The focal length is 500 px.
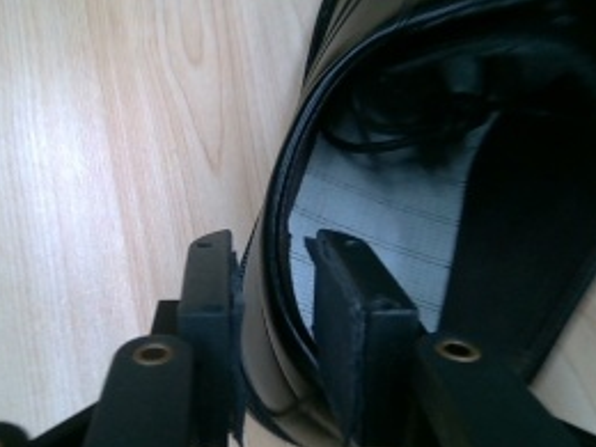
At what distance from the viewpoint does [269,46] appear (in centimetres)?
22.0

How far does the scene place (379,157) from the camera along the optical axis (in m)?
0.205

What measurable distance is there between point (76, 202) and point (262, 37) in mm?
107

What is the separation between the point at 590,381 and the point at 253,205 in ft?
0.482

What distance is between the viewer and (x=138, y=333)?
0.617ft

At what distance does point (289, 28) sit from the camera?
0.223m

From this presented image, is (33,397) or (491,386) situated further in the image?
(33,397)

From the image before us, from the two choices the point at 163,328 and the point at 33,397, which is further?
the point at 33,397

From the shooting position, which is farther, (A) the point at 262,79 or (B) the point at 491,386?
(A) the point at 262,79

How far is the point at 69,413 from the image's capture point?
179mm

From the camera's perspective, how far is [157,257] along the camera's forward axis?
7.68 inches

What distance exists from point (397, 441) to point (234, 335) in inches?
1.17

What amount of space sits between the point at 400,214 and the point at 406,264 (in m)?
0.020

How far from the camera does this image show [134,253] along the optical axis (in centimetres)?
19.4

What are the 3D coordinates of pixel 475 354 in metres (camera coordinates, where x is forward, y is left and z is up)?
(0.072, -0.024, -0.018)

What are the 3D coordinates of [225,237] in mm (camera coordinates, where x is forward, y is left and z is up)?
(107, 16, -3)

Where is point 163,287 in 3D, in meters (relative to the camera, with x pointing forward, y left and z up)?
(0.193, 0.053, -0.026)

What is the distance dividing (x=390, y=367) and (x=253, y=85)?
16.4cm

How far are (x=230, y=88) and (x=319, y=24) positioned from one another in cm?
4.8

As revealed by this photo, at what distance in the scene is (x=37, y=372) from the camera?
7.11 inches

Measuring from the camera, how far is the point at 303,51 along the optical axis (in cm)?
22.1
